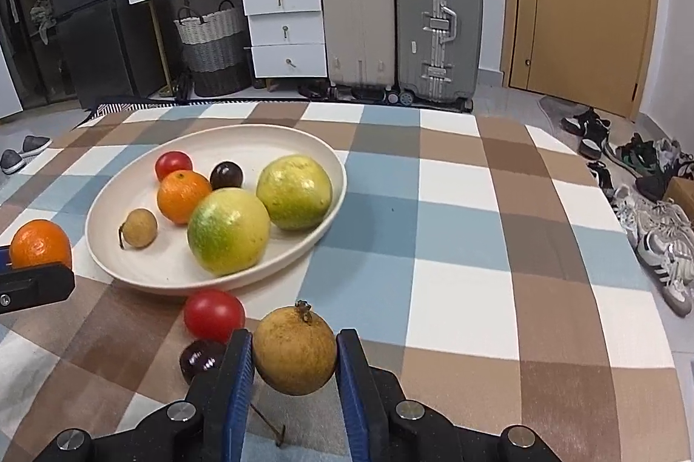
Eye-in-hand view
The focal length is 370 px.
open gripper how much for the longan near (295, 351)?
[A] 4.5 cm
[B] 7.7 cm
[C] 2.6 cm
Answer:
C
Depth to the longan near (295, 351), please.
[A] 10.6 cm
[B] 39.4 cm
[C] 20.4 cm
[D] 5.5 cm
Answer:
A
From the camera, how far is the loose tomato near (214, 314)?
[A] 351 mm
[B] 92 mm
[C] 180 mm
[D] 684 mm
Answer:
C
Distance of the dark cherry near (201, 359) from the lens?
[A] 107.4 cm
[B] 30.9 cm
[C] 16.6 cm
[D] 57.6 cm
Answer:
C
